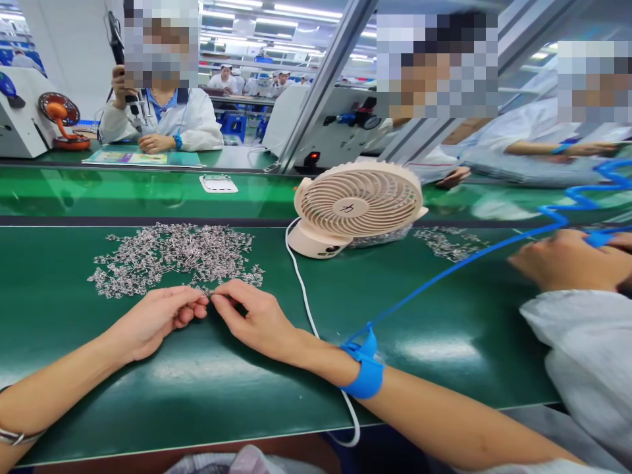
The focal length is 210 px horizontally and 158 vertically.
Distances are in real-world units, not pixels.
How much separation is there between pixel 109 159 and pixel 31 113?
24.6 centimetres

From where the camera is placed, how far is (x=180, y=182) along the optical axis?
39.99 inches

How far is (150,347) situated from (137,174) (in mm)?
906

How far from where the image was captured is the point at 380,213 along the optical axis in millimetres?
345

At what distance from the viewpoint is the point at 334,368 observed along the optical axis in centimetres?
22.3

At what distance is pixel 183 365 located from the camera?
0.597 feet

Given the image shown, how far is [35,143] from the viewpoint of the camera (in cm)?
32.3

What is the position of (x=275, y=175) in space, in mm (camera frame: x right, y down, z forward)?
(-120, -275, 746)

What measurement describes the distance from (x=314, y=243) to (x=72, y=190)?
91.5 centimetres

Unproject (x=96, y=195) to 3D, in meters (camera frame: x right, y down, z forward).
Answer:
(-0.868, -0.255, 0.613)

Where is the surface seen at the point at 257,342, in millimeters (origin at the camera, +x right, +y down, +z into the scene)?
(-49, 135, 202)

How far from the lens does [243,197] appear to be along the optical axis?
3.639 feet

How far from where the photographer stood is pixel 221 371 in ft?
0.65

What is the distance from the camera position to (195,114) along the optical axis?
73.9cm

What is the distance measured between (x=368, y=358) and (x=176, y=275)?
237 millimetres

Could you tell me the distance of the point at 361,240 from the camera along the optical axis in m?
0.48
